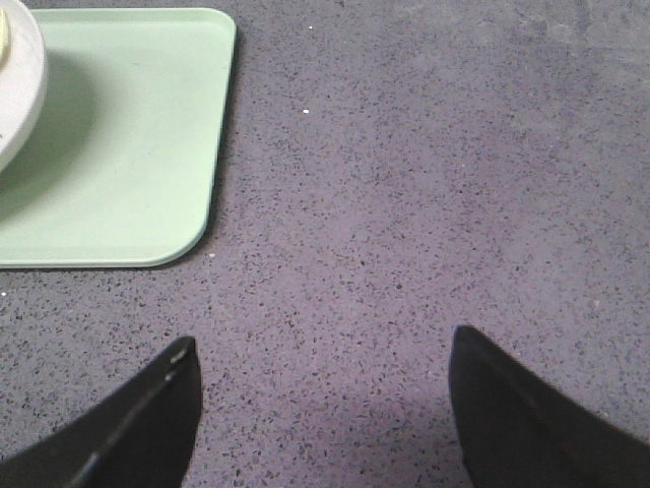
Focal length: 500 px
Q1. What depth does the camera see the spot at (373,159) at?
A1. 36.1 cm

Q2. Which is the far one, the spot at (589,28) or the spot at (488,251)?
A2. the spot at (589,28)

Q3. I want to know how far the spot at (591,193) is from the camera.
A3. 34.0 cm

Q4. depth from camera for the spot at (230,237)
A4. 32.3 cm

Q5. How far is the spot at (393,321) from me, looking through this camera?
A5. 28.8 cm

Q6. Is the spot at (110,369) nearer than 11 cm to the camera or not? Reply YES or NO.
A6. NO

